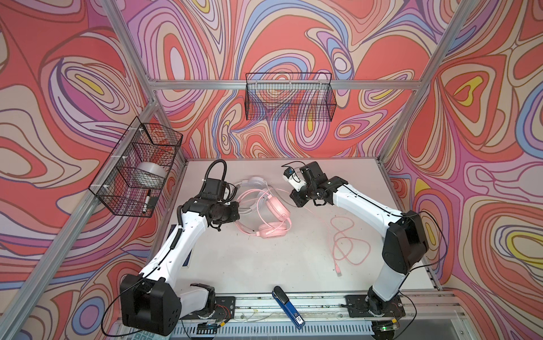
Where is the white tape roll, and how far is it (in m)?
(145, 174), 0.709 m
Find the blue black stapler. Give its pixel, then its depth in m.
(295, 316), 0.693 m
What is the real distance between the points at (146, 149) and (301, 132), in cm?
75.5
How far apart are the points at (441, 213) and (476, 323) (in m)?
0.375
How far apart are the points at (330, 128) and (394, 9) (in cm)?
52.8
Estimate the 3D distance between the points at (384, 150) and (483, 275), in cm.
74.4
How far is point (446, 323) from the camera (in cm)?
72.5
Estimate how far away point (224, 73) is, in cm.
91.4
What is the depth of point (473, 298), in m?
0.702
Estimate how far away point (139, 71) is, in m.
0.854
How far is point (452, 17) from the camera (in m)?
0.762
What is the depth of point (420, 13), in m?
0.767
